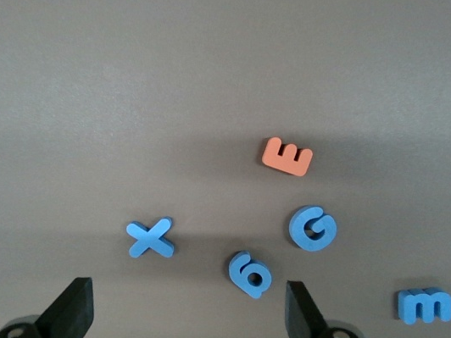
Would you say the blue X-shaped letter is left or right of the gripper?
Left.

Seen from my wrist camera, is the blue X-shaped letter above or below my line, and how far (mm)?
Up: 8 millimeters.

Looking down the gripper's axis, how far ahead of the tips is the blue X-shaped letter (mm)?
74 millimeters.

